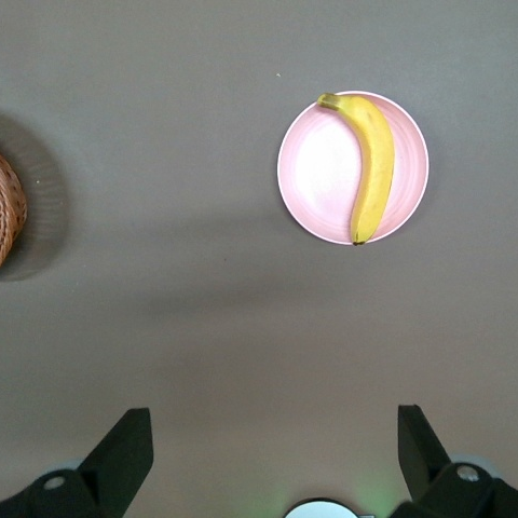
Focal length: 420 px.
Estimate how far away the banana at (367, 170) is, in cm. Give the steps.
Real size ≈ 16.2 cm
Endpoints: (349, 95), (380, 223)
Size in the image = √((380 − 349)² + (223 − 95)²) = 132 px
Distance = focal length × real size / size in the image = 420 × 16.2 / 132 = 51.5 cm
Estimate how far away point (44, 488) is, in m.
0.100
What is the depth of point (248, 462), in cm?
68.7
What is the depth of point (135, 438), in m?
0.134
